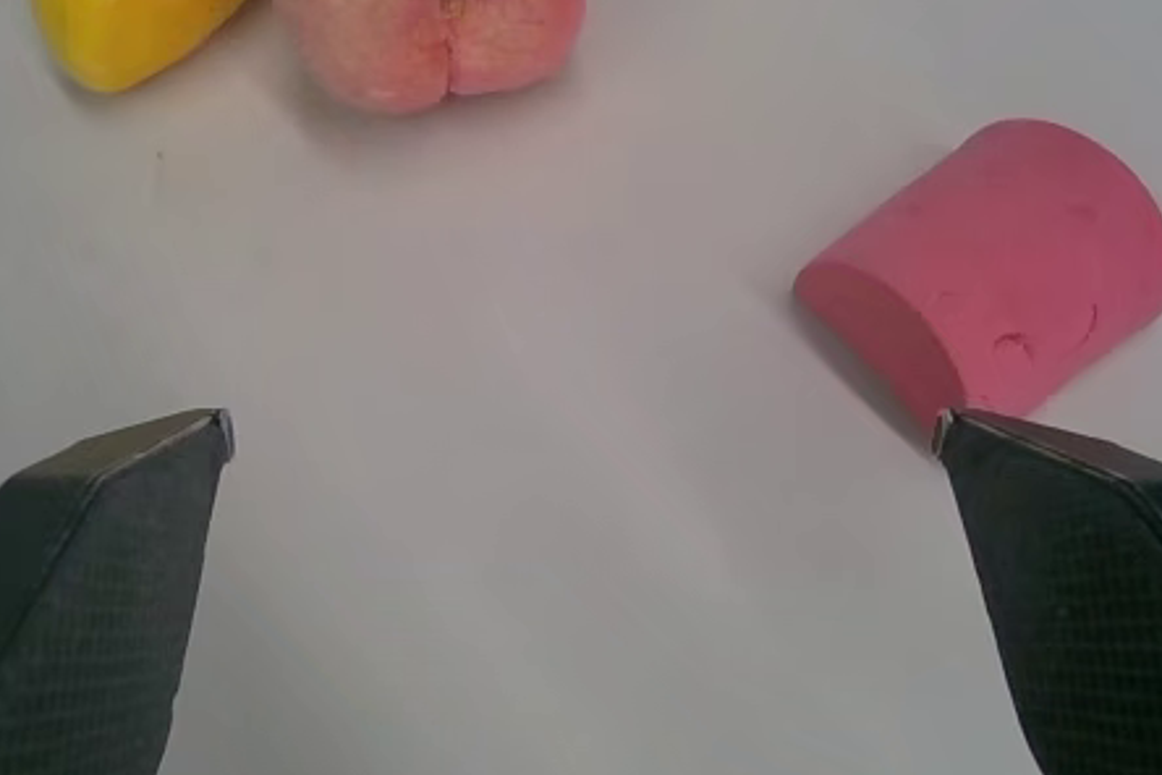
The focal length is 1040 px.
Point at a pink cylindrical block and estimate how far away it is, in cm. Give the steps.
Pixel: (993, 263)
Opposite edges: (873, 372), (1133, 174)
Apparent size = √((1133 - 873)² + (372 - 174)²) = 327 px
Real size ≈ 5.8 cm
Depth = focal length × real size / apparent size = 1040 × 5.8 / 327 = 18.4 cm
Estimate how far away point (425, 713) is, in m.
0.19
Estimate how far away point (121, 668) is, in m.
0.07
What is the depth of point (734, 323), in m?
0.22
